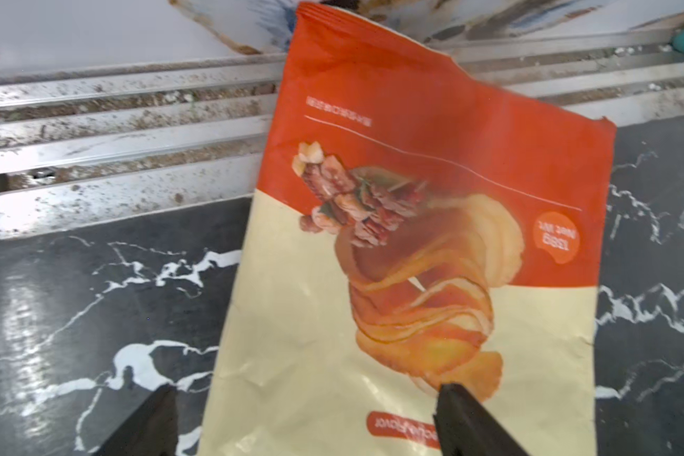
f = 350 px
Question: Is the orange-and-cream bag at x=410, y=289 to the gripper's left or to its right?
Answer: Pretty sure it's right.

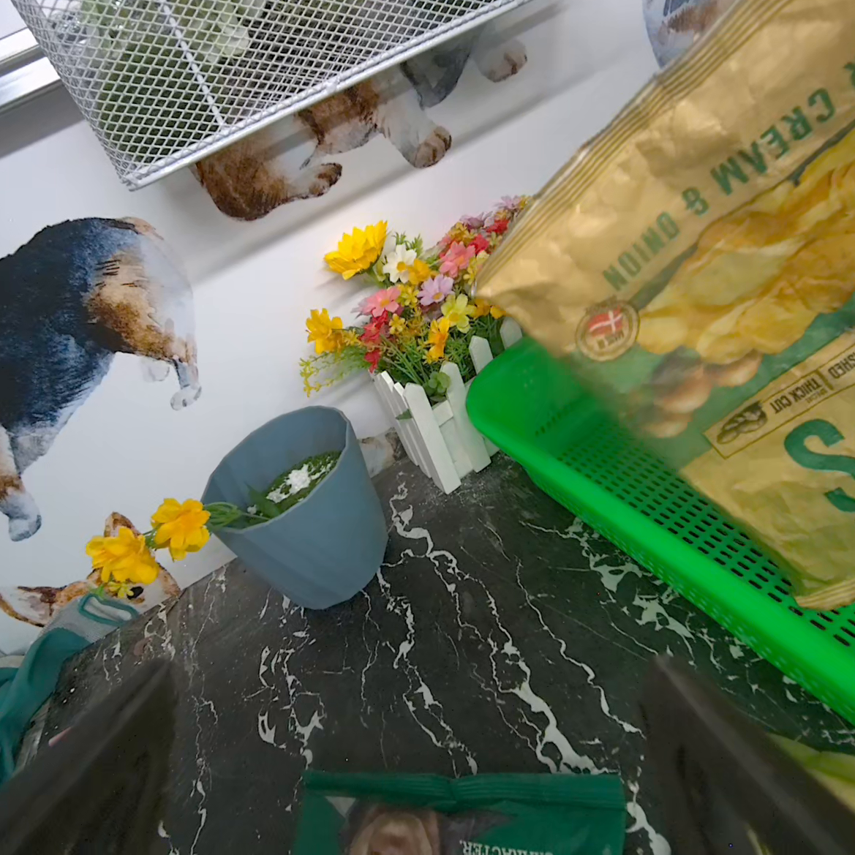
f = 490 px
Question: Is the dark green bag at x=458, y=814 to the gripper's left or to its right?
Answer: Pretty sure it's right.

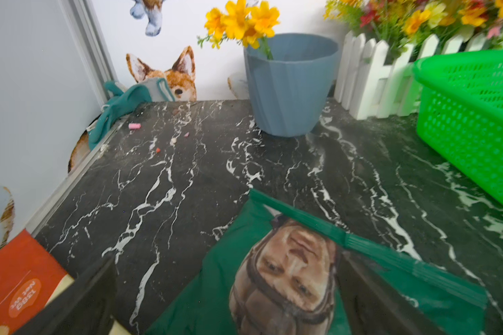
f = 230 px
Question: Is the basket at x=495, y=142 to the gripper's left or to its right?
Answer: Pretty sure it's right.

